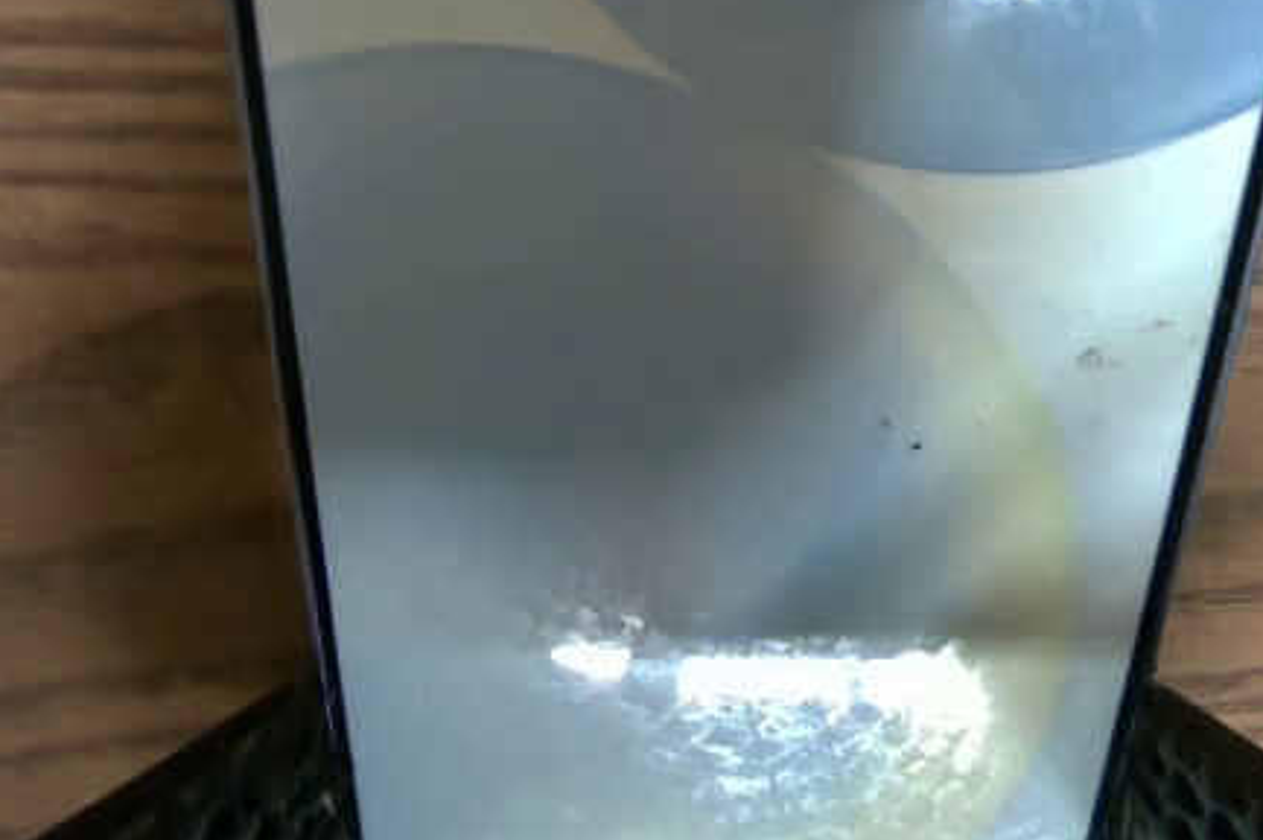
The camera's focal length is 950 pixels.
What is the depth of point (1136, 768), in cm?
8.9
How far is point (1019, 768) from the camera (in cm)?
8.8
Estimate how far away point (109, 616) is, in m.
0.094
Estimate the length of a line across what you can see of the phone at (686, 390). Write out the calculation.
Actual span ≈ 7.4 cm
Endpoints: (284, 390), (1220, 390)
Span in pixels = 1220 - 284 = 936 px
